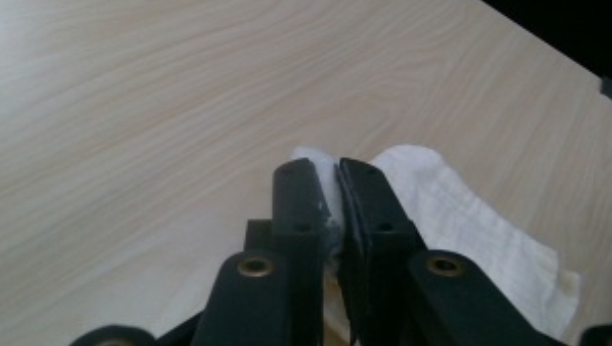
* **point (x=504, y=78) distance from viewpoint (metres):** 0.446
* **point (x=441, y=275) camera depth (metres):** 0.070
* **excess range of point (x=541, y=215) relative to point (x=150, y=158) (metres):** 0.089
* **farther-by point (x=316, y=84) vs point (x=168, y=320) (metres):** 0.142
* **camera-to-point (x=563, y=187) distance (metres):** 0.362
